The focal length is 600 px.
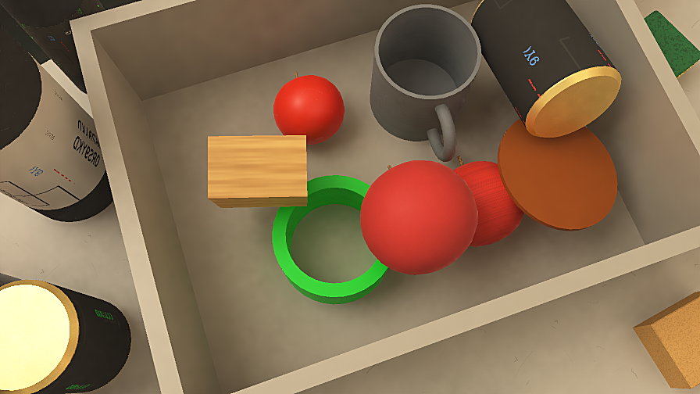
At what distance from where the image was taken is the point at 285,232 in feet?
1.533

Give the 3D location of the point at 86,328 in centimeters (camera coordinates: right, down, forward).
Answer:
(-17.6, 8.8, 40.3)

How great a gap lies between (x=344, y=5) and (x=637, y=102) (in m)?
0.249

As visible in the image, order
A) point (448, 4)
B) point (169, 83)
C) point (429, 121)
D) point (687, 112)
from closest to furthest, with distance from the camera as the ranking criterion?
point (687, 112)
point (429, 121)
point (169, 83)
point (448, 4)

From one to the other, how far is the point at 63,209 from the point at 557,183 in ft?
1.284

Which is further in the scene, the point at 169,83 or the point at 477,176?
the point at 169,83

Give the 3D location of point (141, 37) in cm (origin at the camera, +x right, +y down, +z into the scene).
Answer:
(-16.1, -12.3, 46.5)

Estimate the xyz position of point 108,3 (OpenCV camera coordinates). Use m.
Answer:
(-0.639, -0.513, 1.599)

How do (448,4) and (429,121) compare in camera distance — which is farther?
(448,4)

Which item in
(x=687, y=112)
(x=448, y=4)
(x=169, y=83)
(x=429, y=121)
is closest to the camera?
(x=687, y=112)

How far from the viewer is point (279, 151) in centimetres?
41.3

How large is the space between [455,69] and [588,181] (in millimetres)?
153

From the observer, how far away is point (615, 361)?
492 mm

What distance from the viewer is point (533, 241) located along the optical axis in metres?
0.517

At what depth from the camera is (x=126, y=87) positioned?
503 mm

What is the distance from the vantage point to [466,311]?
0.383m

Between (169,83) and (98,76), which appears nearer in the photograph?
(98,76)

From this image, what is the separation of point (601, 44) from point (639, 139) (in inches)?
3.23

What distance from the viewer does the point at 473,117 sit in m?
0.549

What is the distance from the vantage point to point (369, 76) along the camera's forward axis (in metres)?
0.559

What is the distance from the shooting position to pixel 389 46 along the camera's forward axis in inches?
20.43

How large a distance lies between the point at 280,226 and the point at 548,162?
8.45 inches

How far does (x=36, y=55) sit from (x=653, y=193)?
60.79 inches
